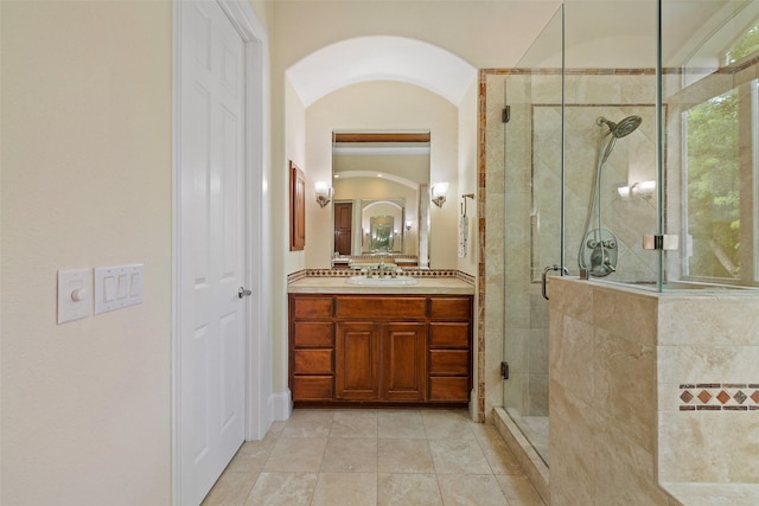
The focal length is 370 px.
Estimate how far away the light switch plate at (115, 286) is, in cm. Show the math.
Edges: (118, 265), (118, 309)
Real size ≈ 12.4 cm
Size in the image = 309 − 265 = 44 px
Distance from the camera = focal length × real size ÷ size in the image = 370 × 12.4 ÷ 44 = 104.3 cm
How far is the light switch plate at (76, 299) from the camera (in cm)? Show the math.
Edges: (74, 268), (74, 321)
Real size ≈ 12.4 cm
Size in the image = 321 − 268 = 53 px
Distance from the camera = focal length × real size ÷ size in the image = 370 × 12.4 ÷ 53 = 86.6 cm
